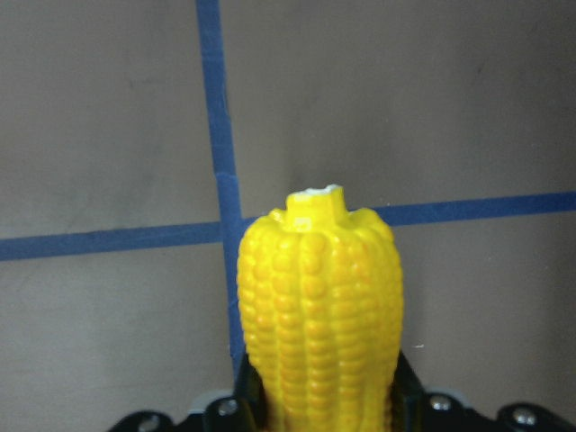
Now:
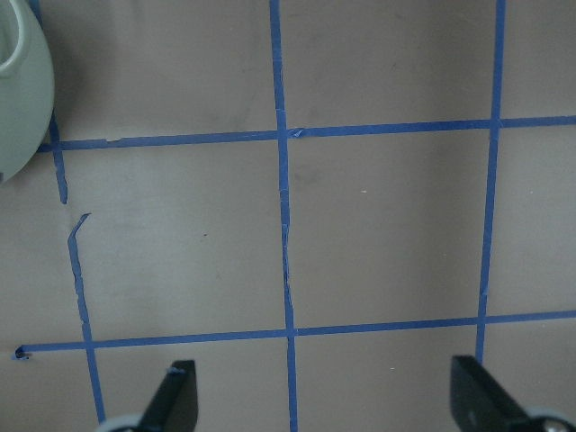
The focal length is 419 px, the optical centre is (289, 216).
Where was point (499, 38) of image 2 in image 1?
out of view
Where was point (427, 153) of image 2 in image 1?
[550, 258]
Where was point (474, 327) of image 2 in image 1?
out of view
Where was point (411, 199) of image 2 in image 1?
[518, 355]
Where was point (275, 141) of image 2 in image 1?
[217, 246]
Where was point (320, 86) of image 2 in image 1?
[317, 120]
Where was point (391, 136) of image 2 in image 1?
[477, 225]
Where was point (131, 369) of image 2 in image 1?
out of view
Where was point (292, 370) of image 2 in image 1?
out of view
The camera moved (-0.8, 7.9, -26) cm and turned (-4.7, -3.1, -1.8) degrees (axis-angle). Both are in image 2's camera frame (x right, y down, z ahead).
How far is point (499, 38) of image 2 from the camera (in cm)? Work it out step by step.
In image 1: out of view, so can't triangulate
Estimated depth ≈ 44.3 cm
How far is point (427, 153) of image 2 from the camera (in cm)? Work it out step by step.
In image 1: (550, 258)
Lens distortion: small
With the camera's turn undone = (550, 258) rotated by (4.7, 3.1, 1.8) degrees = (580, 233)
Shift in x = 580 - 427 = 153 px
Pixels from centre = 580 - 289 = 291 px
Depth = (focal length × move right - pixels from centre × move ahead) / shift = (419 × (-0.8) - 291 × (-26)) / 153 = (-335.2 - (-7566)) / 153 = 7230.8 / 153 = 47.3 cm
